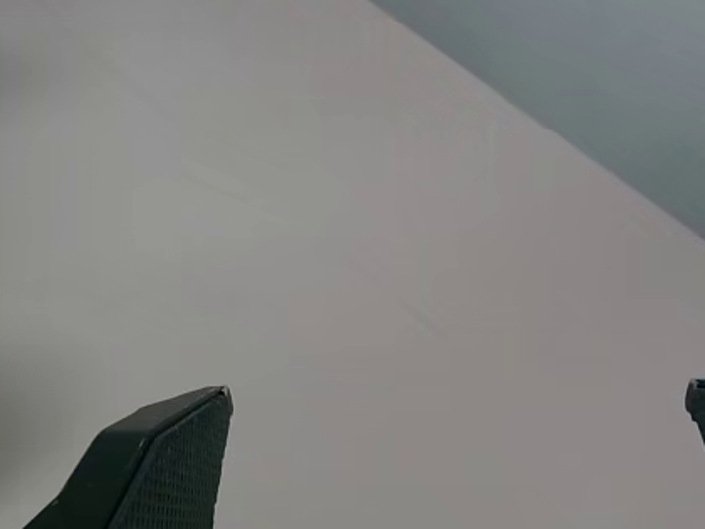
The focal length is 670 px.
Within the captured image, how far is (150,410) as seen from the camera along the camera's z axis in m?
0.087

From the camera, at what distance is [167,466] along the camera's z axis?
0.077 metres

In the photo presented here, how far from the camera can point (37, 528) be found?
2.52 inches

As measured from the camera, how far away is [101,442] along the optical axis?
76 millimetres

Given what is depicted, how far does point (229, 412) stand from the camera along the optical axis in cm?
10.4
